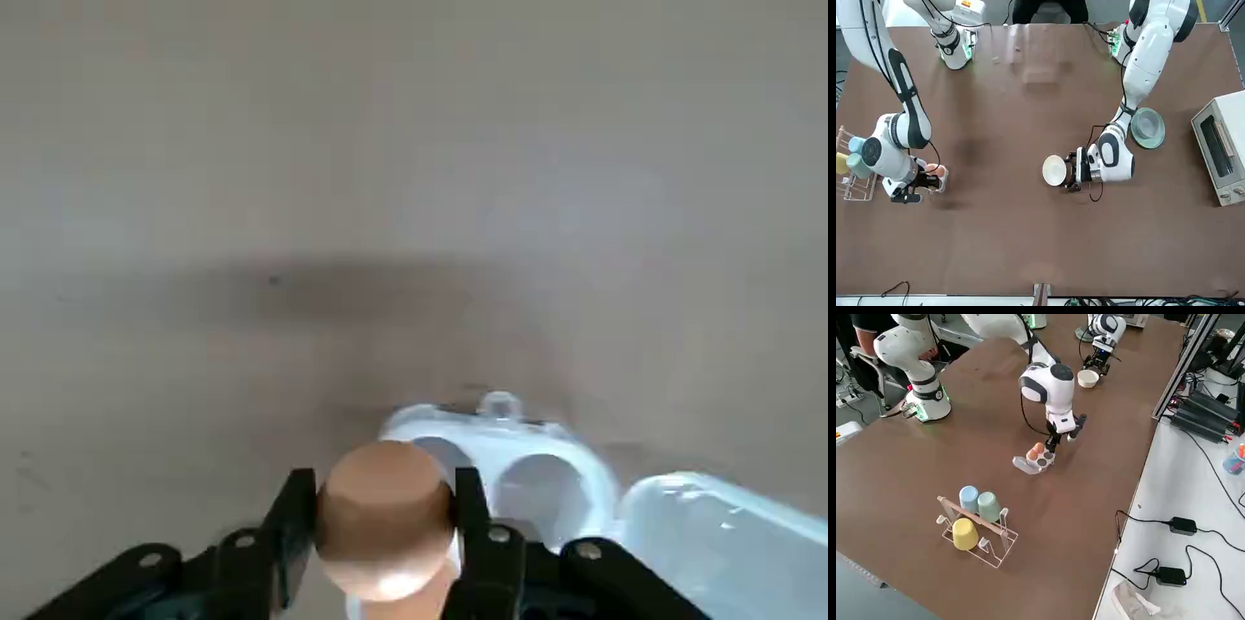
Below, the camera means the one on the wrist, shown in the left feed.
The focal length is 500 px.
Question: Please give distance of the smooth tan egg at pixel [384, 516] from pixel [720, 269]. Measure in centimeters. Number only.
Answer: 18.0

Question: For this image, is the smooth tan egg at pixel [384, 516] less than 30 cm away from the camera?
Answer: yep

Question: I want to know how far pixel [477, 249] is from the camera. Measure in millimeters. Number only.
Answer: 224

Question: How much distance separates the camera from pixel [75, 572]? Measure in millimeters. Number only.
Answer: 252

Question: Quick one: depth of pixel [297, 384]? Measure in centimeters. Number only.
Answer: 23.5

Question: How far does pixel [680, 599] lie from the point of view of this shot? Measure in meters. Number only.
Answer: 0.086

